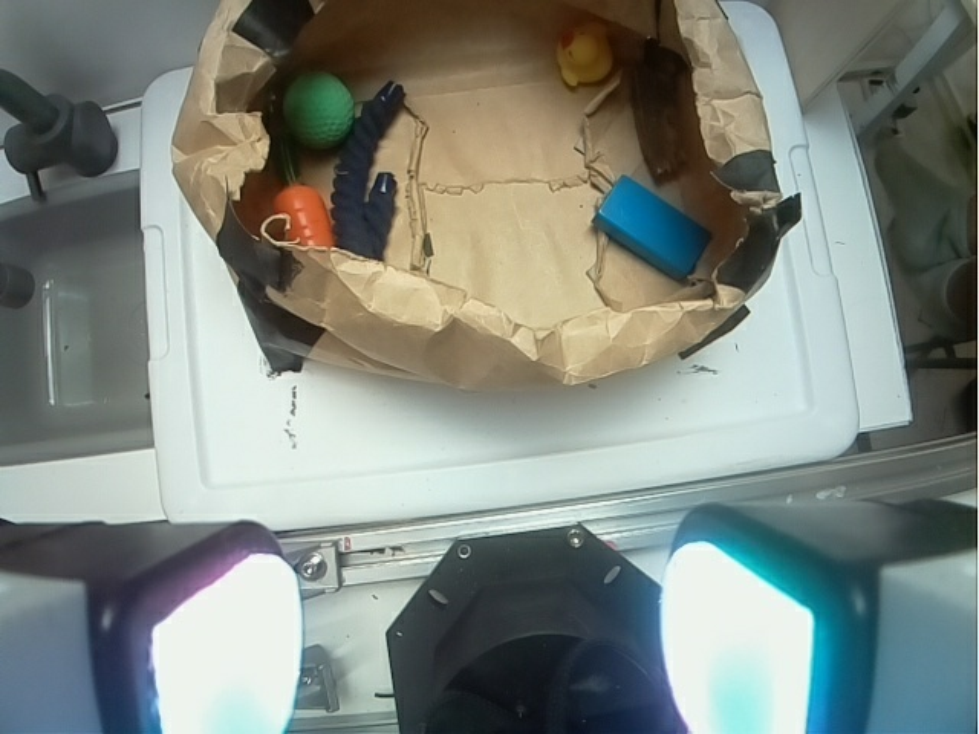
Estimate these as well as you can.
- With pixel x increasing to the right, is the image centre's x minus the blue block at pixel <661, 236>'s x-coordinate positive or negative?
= negative
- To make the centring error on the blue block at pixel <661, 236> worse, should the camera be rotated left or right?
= left
